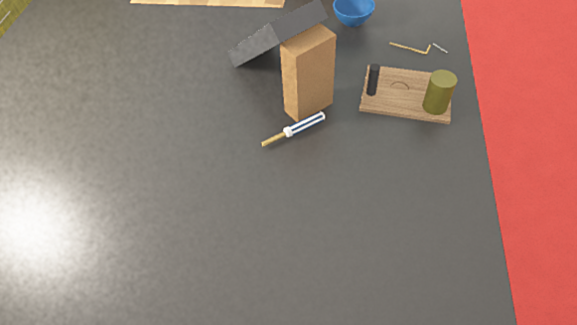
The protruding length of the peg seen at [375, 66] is 0.063 m.
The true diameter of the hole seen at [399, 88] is 0.034 m.
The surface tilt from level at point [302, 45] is 0°.
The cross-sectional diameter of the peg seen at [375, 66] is 0.018 m.
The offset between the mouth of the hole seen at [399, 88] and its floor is 0.004 m.
